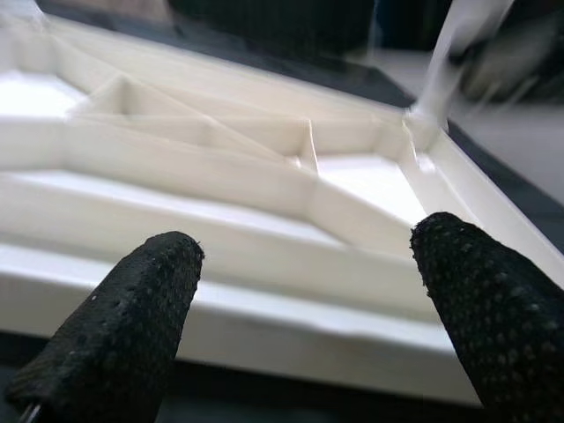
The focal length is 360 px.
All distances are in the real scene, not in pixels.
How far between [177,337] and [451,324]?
6.1 centimetres

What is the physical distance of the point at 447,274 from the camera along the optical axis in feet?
0.279

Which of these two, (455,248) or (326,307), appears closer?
(455,248)

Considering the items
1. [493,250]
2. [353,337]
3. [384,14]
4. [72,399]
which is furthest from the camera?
[384,14]

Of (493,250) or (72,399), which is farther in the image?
(493,250)

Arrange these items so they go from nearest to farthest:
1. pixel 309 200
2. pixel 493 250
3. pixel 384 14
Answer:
pixel 493 250
pixel 309 200
pixel 384 14

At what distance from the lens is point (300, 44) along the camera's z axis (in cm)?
86.3

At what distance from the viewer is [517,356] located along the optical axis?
6.2 cm

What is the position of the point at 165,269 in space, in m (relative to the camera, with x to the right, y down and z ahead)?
(-0.026, 0.013, 0.078)

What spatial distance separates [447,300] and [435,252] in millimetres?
13

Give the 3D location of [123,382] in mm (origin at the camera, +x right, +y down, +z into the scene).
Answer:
(-27, 29, 60)

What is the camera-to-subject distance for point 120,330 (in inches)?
2.37

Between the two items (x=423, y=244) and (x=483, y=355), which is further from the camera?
(x=423, y=244)

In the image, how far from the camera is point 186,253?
9.2 cm

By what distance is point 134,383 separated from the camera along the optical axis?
0.063 metres

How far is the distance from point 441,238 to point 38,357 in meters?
0.088

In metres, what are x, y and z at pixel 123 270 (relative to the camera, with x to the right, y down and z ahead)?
(-0.033, 0.012, 0.074)

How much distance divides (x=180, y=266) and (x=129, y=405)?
0.105 ft

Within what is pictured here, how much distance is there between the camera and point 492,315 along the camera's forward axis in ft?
0.227

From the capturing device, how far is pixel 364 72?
2.727 feet

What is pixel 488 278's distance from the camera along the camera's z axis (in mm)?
72

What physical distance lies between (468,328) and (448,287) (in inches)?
0.46

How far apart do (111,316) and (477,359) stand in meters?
0.069
